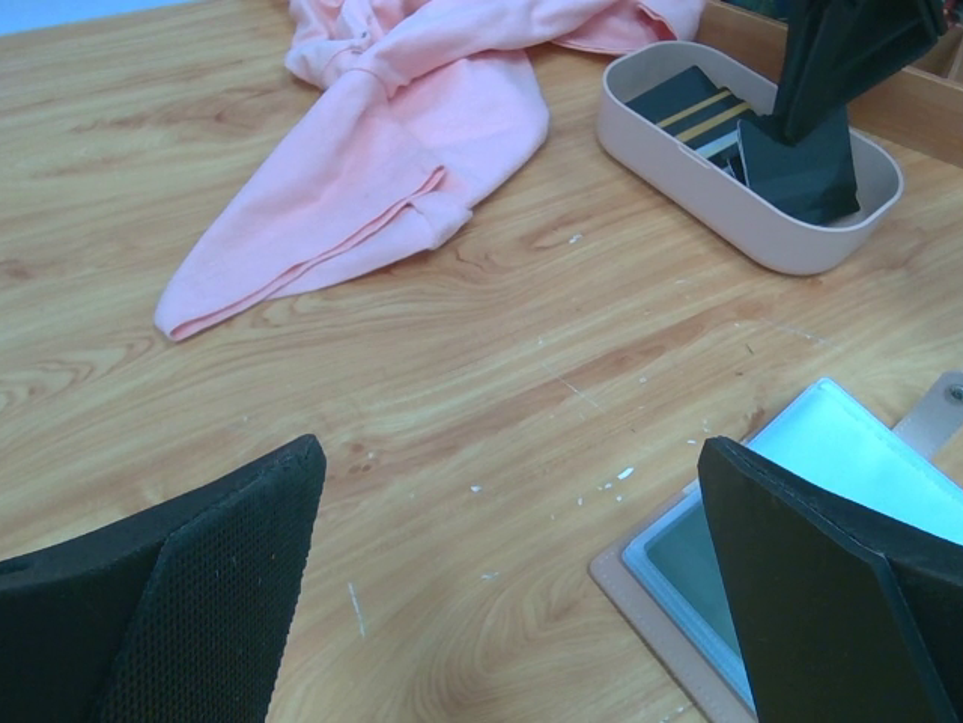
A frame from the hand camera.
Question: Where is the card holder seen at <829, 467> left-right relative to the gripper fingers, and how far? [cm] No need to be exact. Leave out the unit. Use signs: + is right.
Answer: 14

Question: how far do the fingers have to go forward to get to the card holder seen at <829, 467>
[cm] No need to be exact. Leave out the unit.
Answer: 7

